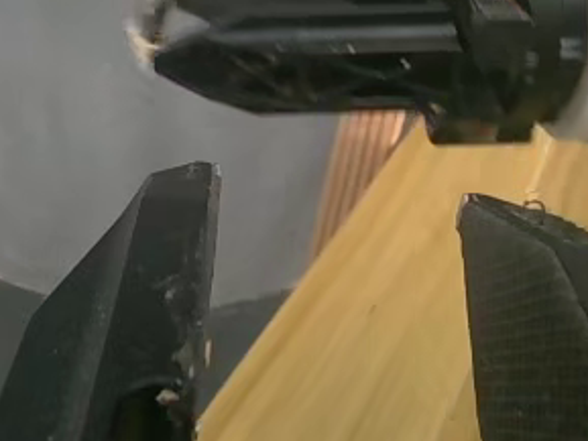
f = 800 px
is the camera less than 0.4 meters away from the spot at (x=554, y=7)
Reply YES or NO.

YES

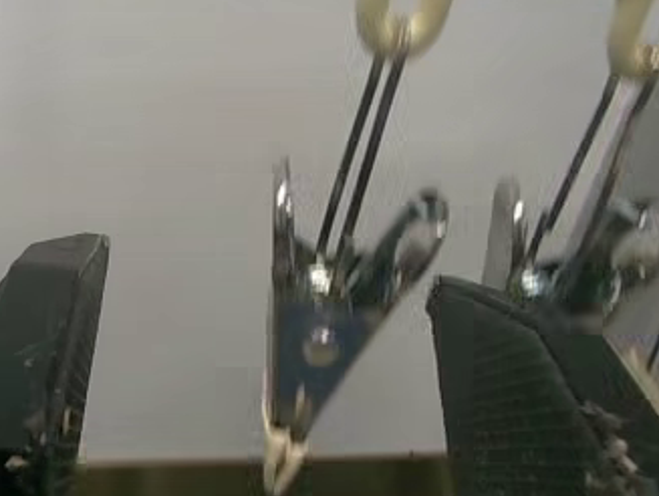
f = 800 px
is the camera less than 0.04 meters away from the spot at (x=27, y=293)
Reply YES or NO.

NO

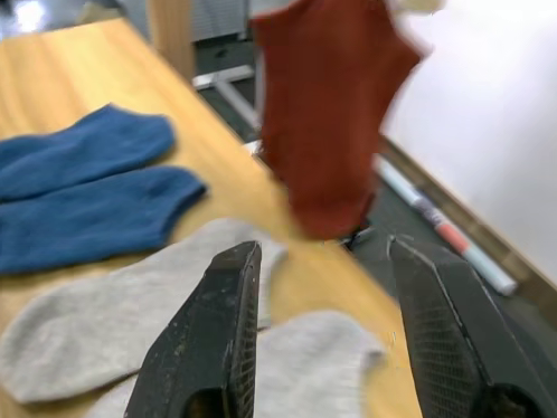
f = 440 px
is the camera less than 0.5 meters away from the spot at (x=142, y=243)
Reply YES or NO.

YES

